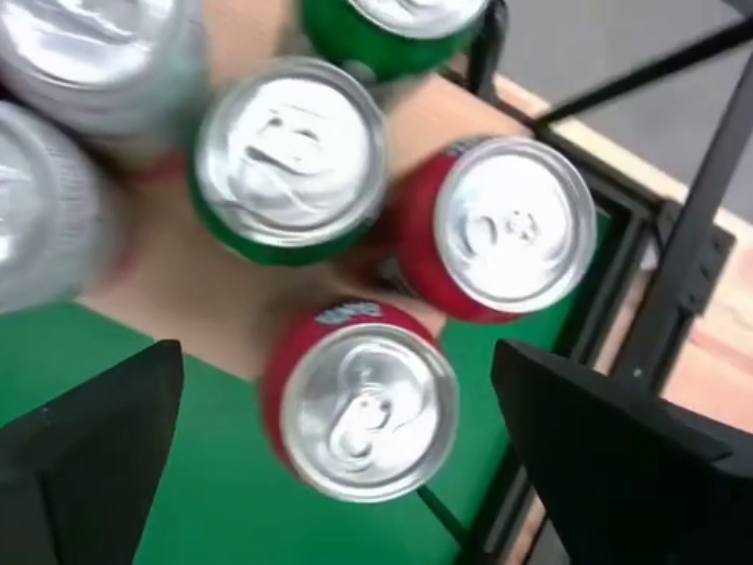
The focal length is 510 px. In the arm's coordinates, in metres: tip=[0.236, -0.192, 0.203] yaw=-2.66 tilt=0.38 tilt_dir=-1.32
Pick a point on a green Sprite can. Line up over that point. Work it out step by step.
Green Sprite can: at (389, 40)
Where the gripper would land: (324, 344)
Gap right in the image: about 0.018 m
Gap up in the image: about 0.091 m
Image right, in the arm's axes = (cos(yaw), sin(yaw)) = (cos(-2.66), sin(-2.66)) = (-0.886, -0.463)
Image up, in the arm's axes = (-sin(yaw), cos(yaw)) = (0.463, -0.886)
Move = gap right * image right + gap up * image up = 0.018 * (-0.886, -0.463) + 0.091 * (0.463, -0.886) = (0.026, -0.089) m
Target = tip + move = (0.236, -0.192) + (0.026, -0.089) = (0.262, -0.281) m
Length of the move = sqrt(0.026^2 + (-0.089)^2) = 0.093 m
Lined up to begin with (within 0.02 m)? 0.093 >= 0.02, so no
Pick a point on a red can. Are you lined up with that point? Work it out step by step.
Red can: at (490, 218)
Where the gripper would land: (324, 344)
Gap right in the image: about 0.050 m
Gap up in the image: about 0.038 m
Image right, in the arm's axes = (cos(yaw), sin(yaw)) = (cos(-2.66), sin(-2.66)) = (-0.886, -0.463)
Image up, in the arm's axes = (-sin(yaw), cos(yaw)) = (0.463, -0.886)
Move = gap right * image right + gap up * image up = 0.050 * (-0.886, -0.463) + 0.038 * (0.463, -0.886) = (-0.027, -0.057) m
Target = tip + move = (0.236, -0.192) + (-0.027, -0.057) = (0.209, -0.249) m
Length of the move = sqrt((-0.027)^2 + (-0.057)^2) = 0.063 m
Lined up (within 0.02 m)? 0.063 >= 0.02, so no
